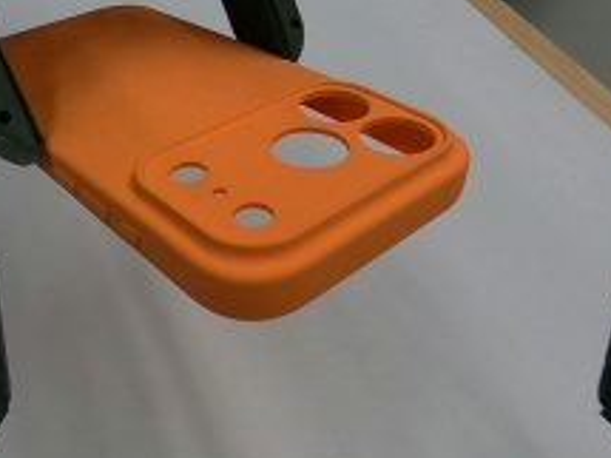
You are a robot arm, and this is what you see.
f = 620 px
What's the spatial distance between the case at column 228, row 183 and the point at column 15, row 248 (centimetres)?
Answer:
16.3
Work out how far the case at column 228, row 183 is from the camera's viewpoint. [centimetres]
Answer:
12.5
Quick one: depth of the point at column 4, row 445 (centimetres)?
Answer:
19.2
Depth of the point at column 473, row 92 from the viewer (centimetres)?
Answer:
46.2
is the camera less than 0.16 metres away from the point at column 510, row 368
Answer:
no
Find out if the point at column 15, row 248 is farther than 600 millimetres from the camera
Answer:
no
